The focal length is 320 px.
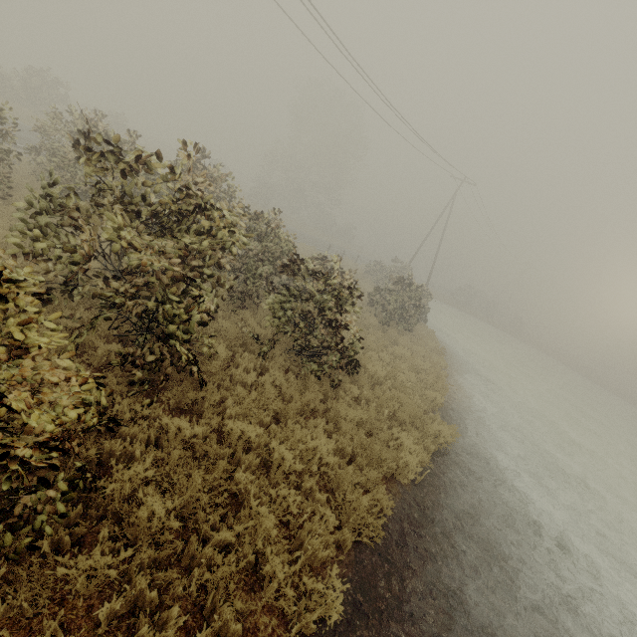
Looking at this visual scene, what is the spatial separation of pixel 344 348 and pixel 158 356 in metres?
4.32

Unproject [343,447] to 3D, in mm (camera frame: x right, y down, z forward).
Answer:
(503, 2553, 6309)

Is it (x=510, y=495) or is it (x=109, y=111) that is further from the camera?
(x=109, y=111)

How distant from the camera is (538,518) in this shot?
316 inches

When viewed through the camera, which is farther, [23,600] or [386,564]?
[386,564]

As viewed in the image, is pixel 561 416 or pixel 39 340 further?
pixel 561 416

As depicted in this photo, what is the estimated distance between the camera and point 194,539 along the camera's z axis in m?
3.55

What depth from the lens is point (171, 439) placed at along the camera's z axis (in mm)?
4723

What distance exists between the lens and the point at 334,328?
700 cm

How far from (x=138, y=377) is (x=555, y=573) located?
883 cm

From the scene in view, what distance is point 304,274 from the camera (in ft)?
23.9

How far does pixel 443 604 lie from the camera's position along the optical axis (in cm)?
470

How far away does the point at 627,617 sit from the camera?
6402 mm

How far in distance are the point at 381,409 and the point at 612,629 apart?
222 inches

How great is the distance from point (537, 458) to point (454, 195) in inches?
1044

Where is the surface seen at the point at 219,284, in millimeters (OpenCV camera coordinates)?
(-1799, -624, 5785)

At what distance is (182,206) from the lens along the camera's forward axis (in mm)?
5039

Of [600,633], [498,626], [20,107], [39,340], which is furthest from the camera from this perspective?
[20,107]

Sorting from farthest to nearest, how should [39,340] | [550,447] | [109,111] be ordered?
1. [109,111]
2. [550,447]
3. [39,340]

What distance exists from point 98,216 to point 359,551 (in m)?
6.22

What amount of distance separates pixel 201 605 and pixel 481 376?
17916 millimetres
